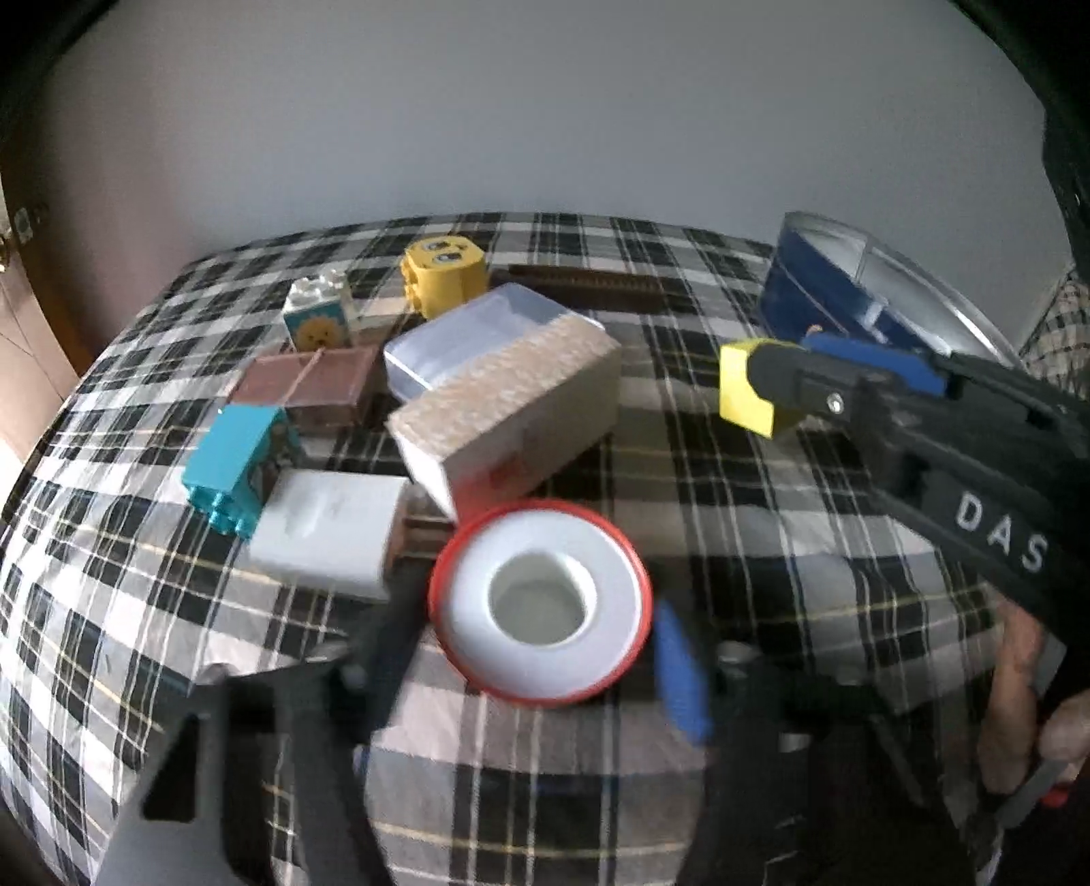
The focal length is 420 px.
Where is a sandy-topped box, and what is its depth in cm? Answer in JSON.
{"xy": [511, 416], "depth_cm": 11.5}
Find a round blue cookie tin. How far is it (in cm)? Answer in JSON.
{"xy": [816, 299], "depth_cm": 16.3}
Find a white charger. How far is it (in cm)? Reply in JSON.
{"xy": [328, 532], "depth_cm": 11.1}
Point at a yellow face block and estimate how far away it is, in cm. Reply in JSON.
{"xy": [442, 277], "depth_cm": 19.0}
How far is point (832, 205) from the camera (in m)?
0.285
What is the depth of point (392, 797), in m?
0.082
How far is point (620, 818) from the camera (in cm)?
8.0
